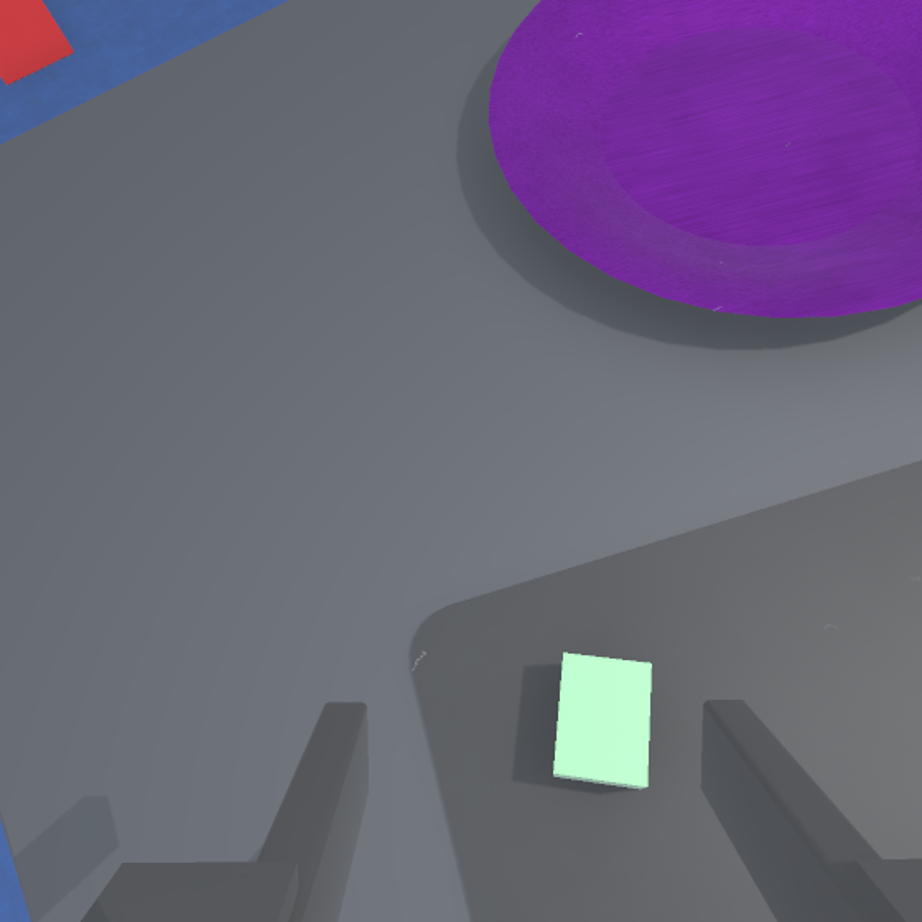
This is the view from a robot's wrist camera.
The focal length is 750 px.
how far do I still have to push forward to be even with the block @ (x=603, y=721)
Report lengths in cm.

9.6

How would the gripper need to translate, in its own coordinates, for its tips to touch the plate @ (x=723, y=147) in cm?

right: 10.1, up: 15.6, forward: 22.7

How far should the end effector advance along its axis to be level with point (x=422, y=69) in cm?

28.2

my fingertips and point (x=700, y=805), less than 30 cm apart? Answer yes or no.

yes

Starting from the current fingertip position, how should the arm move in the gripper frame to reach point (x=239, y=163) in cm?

left: 11.9, up: 15.9, forward: 26.1

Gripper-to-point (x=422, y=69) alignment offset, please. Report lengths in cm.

left: 3.2, up: 21.0

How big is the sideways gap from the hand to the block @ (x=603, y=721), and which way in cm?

right: 2.9

